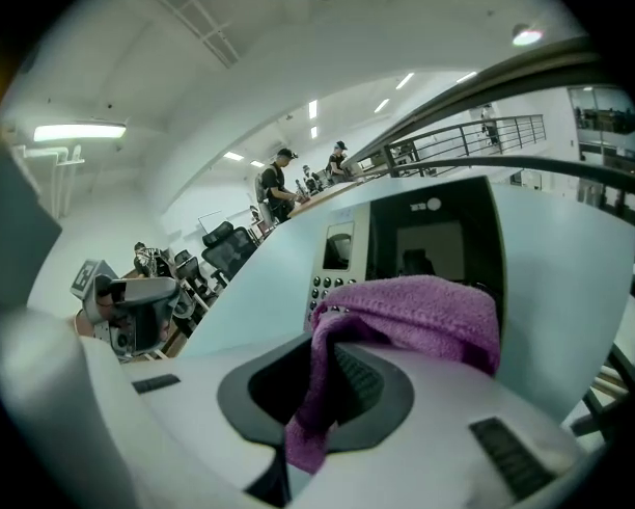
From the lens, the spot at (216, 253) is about 137.5 cm away.
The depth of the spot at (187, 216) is 314.3 cm.
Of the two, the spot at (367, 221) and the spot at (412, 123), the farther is the spot at (412, 123).
